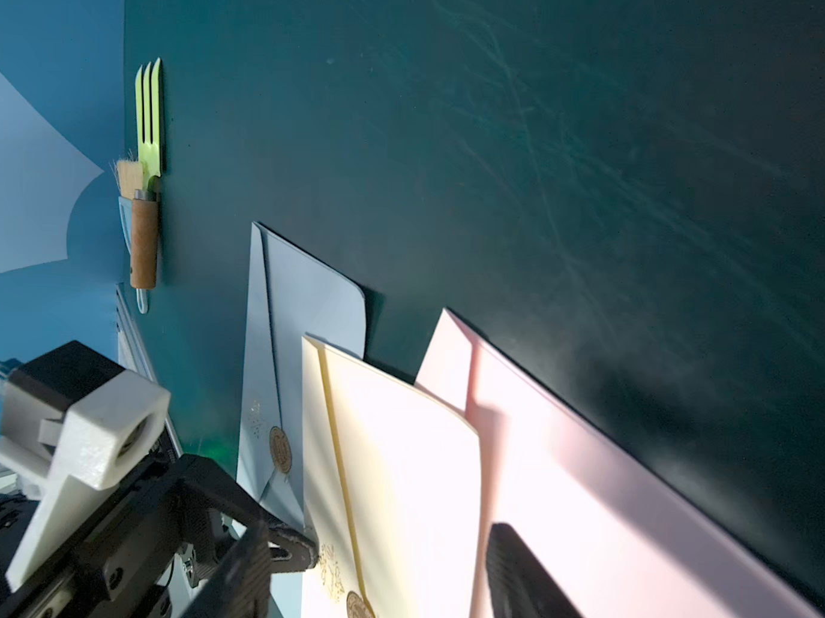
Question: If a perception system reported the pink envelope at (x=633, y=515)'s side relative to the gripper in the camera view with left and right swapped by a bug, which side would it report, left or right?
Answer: left

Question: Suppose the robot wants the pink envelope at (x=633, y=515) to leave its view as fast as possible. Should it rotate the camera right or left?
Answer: left

